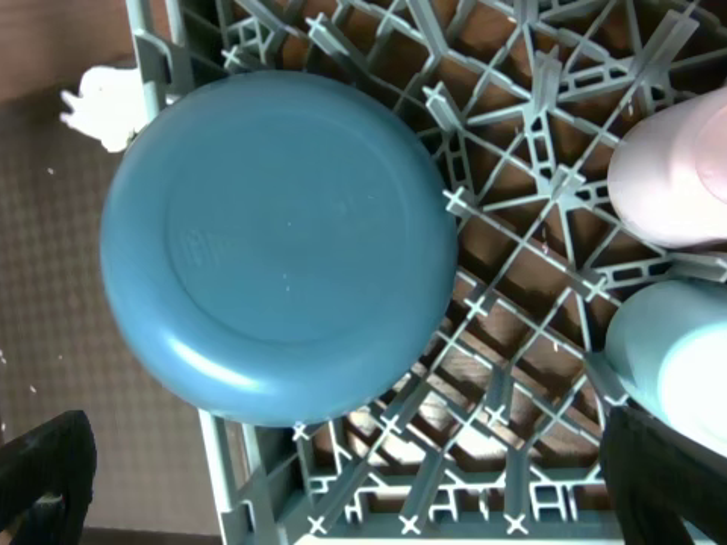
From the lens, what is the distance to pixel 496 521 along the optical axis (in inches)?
12.52

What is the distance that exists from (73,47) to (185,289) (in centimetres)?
32.3

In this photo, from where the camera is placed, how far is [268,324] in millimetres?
234

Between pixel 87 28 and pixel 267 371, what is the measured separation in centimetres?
36.9

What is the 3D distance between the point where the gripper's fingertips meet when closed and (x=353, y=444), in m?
0.278

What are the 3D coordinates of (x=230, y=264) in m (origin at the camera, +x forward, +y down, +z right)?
(0.237, -0.004, -0.064)

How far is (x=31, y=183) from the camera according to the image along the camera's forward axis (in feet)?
1.446

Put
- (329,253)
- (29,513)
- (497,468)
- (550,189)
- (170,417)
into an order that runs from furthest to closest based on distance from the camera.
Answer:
(170,417) > (497,468) > (550,189) > (329,253) > (29,513)

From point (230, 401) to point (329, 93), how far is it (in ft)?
0.537

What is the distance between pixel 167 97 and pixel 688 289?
30.5 cm

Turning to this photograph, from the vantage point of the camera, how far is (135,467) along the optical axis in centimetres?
42.1

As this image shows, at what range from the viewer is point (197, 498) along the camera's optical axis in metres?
0.404

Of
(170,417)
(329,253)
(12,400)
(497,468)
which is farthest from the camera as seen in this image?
(12,400)

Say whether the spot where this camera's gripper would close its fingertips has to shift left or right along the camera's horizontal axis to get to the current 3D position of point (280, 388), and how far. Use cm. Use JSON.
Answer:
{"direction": "left", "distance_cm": 3.7}

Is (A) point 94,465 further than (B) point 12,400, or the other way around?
(B) point 12,400

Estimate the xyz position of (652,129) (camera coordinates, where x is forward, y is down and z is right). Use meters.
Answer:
(0.228, -0.066, 0.133)

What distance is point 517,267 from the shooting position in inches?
12.35

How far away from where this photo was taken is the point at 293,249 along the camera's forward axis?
0.240m

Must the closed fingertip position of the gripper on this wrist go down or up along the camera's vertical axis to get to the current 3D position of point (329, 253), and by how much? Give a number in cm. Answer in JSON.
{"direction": "up", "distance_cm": 4.4}

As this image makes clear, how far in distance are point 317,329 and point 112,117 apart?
296 mm

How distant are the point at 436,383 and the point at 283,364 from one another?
0.139m

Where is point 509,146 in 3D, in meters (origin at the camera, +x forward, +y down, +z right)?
(0.299, -0.077, 0.088)

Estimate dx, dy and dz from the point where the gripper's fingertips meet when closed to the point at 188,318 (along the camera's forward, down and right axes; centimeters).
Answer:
(13.8, -1.2, -8.1)

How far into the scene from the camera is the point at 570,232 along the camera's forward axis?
0.295 metres

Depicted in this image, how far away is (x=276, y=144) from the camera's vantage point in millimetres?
243

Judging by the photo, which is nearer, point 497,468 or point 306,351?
point 306,351

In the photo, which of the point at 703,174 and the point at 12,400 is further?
the point at 12,400
